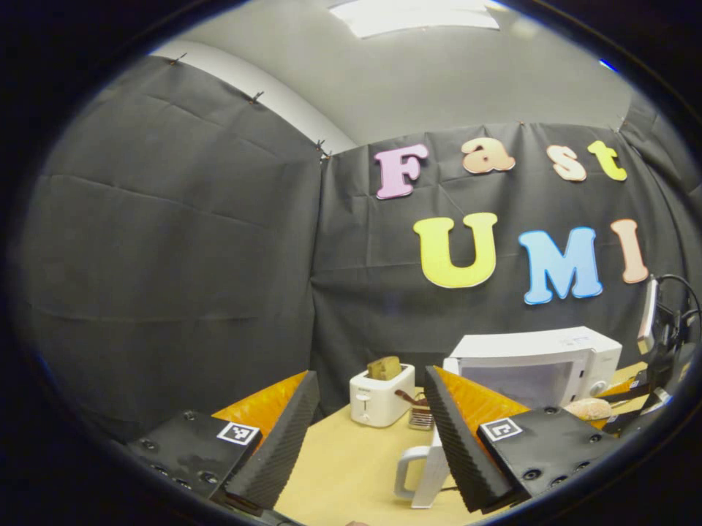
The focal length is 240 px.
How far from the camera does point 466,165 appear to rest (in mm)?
960

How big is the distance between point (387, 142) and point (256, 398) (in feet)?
4.937

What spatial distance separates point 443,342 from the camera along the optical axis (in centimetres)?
79.7

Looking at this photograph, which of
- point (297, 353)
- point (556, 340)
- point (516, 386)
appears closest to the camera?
point (516, 386)

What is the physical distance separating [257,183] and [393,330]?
90.6cm

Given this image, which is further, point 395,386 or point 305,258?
point 305,258

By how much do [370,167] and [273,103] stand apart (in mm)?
1337

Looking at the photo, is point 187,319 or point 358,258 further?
point 358,258

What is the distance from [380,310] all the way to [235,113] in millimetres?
1245

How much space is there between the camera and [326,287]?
1.068 metres

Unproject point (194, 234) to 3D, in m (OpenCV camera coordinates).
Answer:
(-0.525, -0.109, 0.652)

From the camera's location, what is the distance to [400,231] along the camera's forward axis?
1.002m

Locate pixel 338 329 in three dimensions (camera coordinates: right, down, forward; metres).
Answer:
(-0.057, 0.338, 1.003)

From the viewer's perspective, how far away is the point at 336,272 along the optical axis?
1.065m

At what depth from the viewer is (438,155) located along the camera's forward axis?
1055mm

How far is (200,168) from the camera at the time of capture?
671mm

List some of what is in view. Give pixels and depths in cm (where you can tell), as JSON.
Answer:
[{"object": "bun", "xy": [583, 408]}, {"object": "white mug", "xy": [422, 473]}, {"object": "white toaster", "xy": [380, 398], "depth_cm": 50.4}, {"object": "microwave", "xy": [558, 351], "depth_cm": 32.0}, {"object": "small jar", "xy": [422, 414], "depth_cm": 47.2}]

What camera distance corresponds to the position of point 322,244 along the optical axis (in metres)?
1.125
